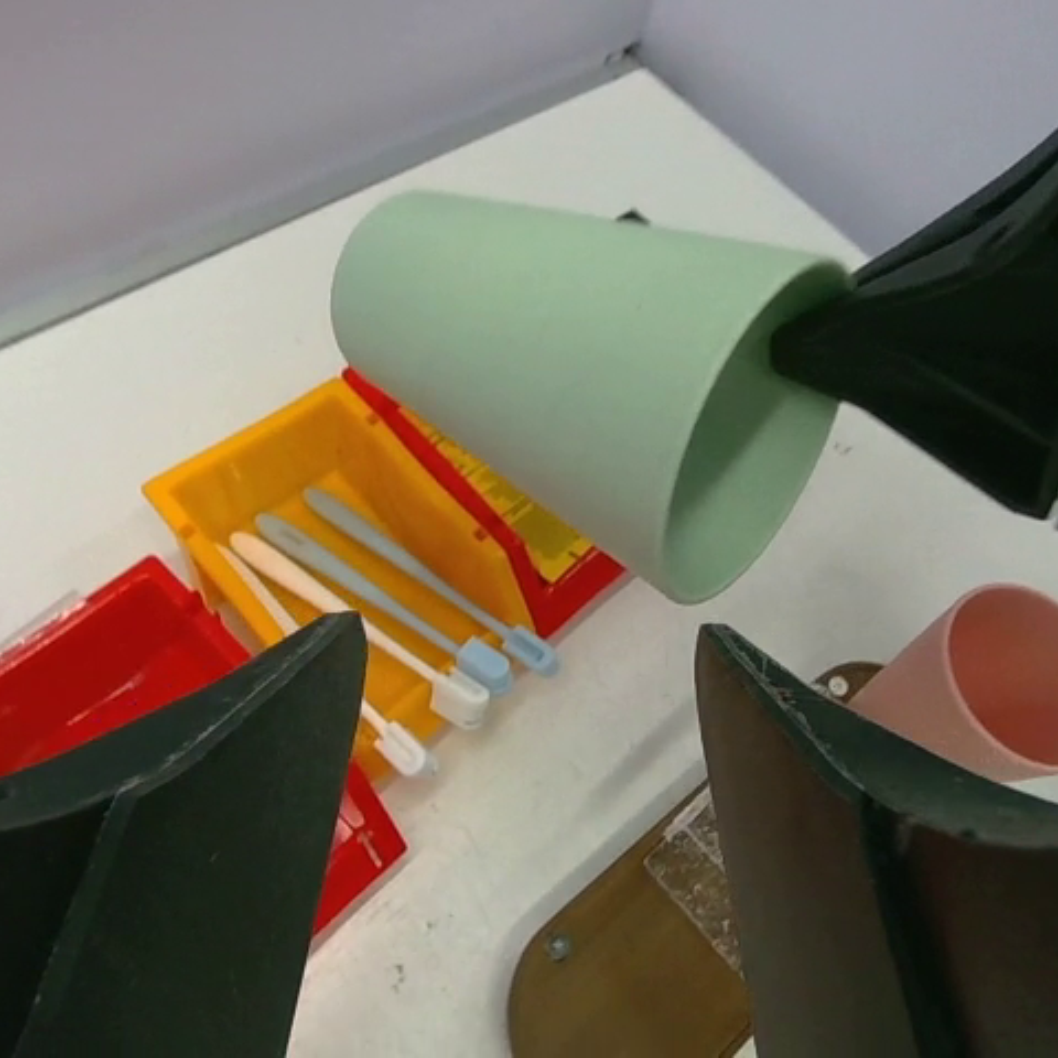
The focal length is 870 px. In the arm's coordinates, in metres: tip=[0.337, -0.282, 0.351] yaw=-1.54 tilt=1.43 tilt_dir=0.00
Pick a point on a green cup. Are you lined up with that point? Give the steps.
Green cup: pixel (587, 351)
Spot straight below the gripper: (408, 908)
Offset right in the image ≈ 0.011 m
Offset up in the image ≈ 0.070 m
Image right, in the arm's axes = (cos(yaw), sin(yaw)) = (cos(-1.54), sin(-1.54)) = (0.031, -1.000)
Image up, in the arm's axes = (-sin(yaw), cos(yaw)) = (1.000, 0.031)
Move = offset right × image right + offset up × image up = 0.011 × (0.031, -1.000) + 0.070 × (1.000, 0.031) = (0.070, -0.009) m
Target = tip + move = (0.337, -0.282) + (0.070, -0.009) = (0.407, -0.291) m
Distance to move = √(0.070² + (-0.009)²) = 0.071 m
Lined up (within 0.02 m)? 0.071 ≥ 0.02, so no
